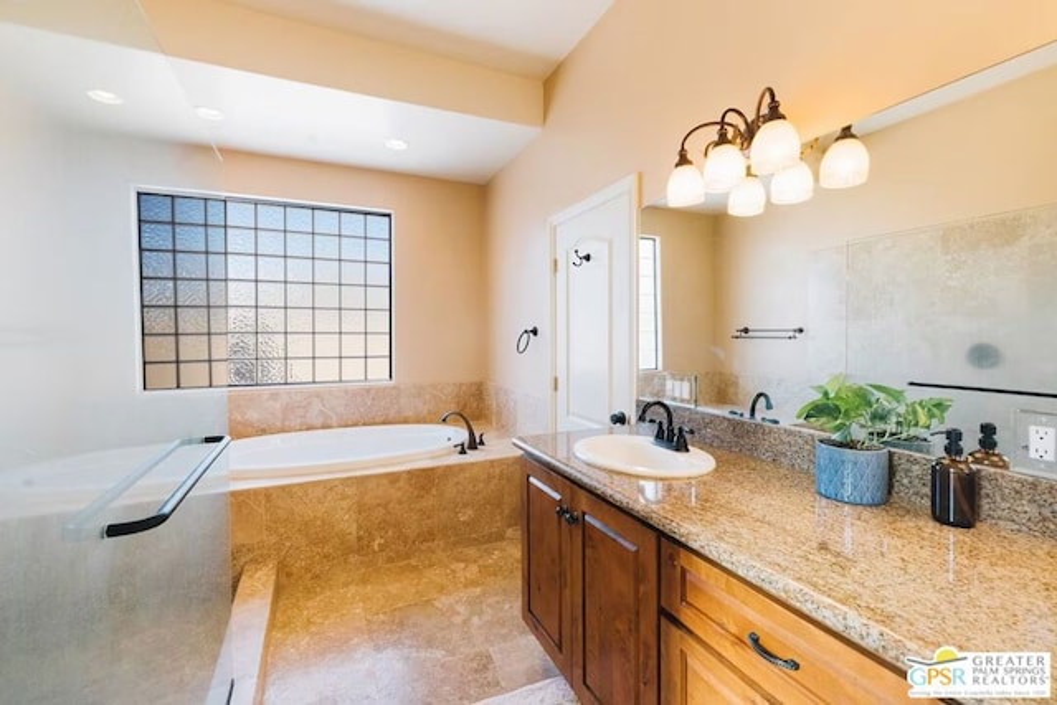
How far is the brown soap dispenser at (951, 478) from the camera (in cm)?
97.9
